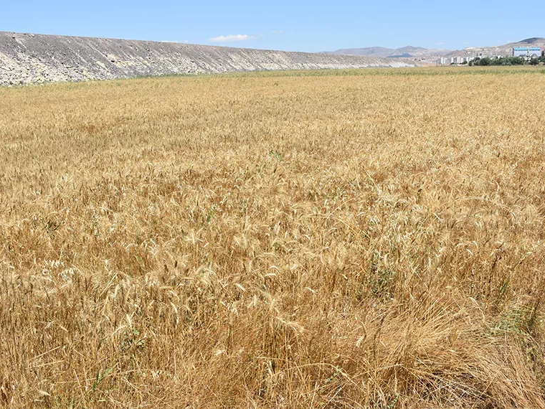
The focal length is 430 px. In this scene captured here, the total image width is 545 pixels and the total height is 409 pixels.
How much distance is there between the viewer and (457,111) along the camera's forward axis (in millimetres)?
13814

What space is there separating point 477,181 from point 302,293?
311 centimetres

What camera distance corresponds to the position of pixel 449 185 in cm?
470

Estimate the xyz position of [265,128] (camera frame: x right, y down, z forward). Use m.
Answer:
(-0.18, -1.93, 11.00)

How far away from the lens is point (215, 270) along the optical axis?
9.20ft

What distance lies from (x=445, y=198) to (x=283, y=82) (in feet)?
130

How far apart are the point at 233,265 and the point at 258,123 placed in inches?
380

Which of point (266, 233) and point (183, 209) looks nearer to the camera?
point (266, 233)

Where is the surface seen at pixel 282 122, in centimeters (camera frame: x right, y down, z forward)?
(28, -239, 1253)

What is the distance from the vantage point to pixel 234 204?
415 centimetres

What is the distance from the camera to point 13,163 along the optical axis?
7718 mm

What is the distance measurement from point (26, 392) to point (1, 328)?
50 centimetres

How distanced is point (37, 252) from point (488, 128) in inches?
364

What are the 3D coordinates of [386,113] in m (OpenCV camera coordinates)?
(3.69, -2.95, 14.02)

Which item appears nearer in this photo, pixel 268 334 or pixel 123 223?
pixel 268 334

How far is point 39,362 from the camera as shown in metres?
1.88

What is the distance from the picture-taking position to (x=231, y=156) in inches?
268

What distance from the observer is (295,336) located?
2165 millimetres

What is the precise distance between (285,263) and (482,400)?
4.26 feet

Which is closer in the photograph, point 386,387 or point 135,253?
point 386,387

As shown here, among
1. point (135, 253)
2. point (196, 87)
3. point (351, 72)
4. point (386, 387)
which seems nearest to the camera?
point (386, 387)

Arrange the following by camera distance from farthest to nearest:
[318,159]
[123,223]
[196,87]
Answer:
[196,87]
[318,159]
[123,223]

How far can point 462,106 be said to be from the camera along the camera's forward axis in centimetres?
1559
